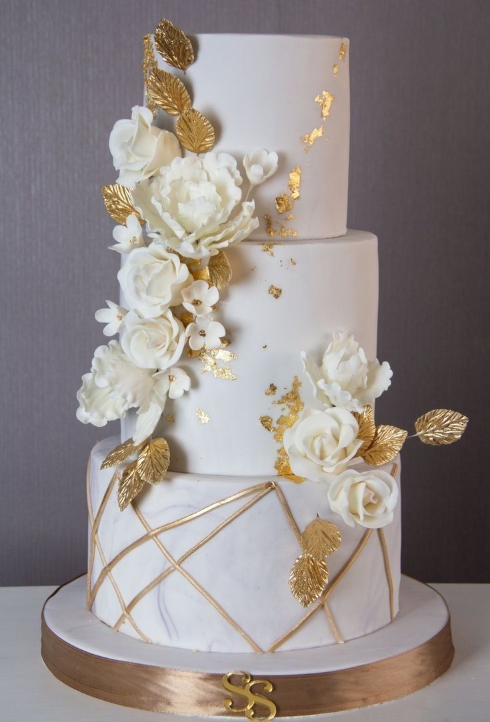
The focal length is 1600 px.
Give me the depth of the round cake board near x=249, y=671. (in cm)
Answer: 123 cm
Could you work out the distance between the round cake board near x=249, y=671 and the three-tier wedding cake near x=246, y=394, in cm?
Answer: 21 cm
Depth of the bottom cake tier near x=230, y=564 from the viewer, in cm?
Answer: 126 cm
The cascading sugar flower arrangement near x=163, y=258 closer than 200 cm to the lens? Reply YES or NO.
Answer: YES
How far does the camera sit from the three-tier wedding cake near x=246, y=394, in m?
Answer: 1.26 m
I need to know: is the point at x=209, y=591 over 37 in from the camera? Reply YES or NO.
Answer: YES
